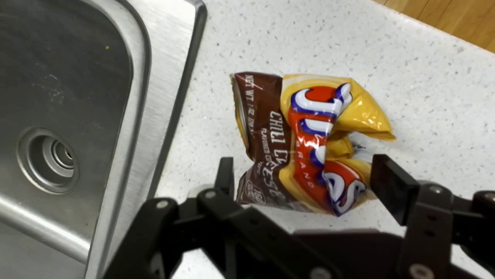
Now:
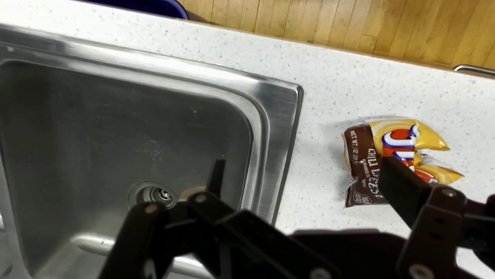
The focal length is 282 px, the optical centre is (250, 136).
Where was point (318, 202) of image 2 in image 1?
hidden
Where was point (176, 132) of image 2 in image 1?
[82, 71]
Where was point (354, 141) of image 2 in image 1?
[249, 92]
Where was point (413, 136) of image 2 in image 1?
[338, 99]
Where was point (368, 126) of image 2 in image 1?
[280, 78]
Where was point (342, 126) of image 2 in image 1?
hidden
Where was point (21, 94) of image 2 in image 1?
out of view
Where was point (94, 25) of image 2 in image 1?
out of view
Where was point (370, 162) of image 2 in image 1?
[274, 137]
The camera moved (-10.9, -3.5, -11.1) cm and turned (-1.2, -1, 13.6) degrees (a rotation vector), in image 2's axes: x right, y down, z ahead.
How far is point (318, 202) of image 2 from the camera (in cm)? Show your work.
In image 1: hidden, so can't triangulate
Depth ≈ 36.9 cm
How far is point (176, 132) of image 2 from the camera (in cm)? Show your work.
In image 1: (82, 71)
Lens distortion: small
With the camera's turn undone = (82, 71) rotated by (1.2, 1, -13.6) degrees = (77, 106)
Shift in x = 77 - 176 = -99 px
Pixels from centre = 77 - 250 = -173 px
Depth = (focal length * move right - pixels from centre * move ahead) / shift = (282 * (-10.9) - (-173) * (-11.1)) / (-99) = (-3073.8 - 1920.3) / (-99) = -4994.1 / (-99) = 50.4 cm
